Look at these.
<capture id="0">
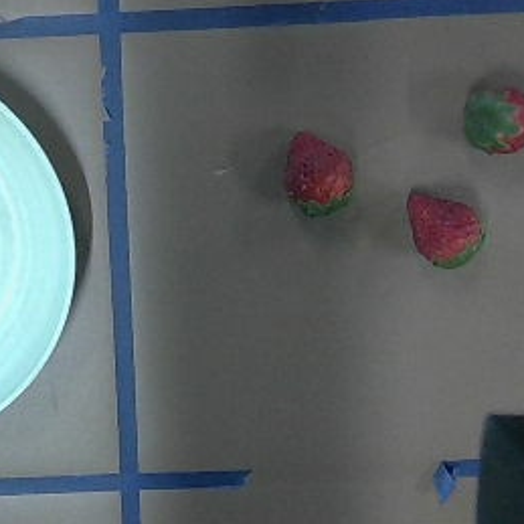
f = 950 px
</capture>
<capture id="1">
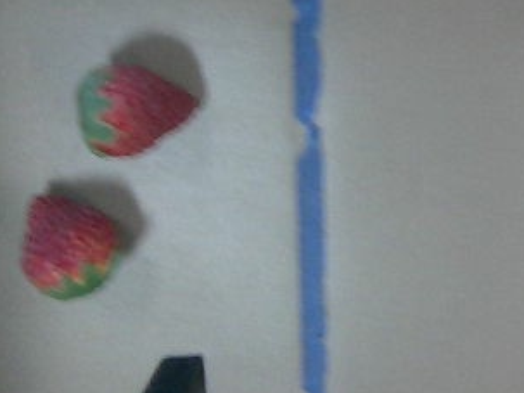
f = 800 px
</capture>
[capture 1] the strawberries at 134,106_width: 3.1 centimeters
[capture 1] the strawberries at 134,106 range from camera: 24.9 centimeters
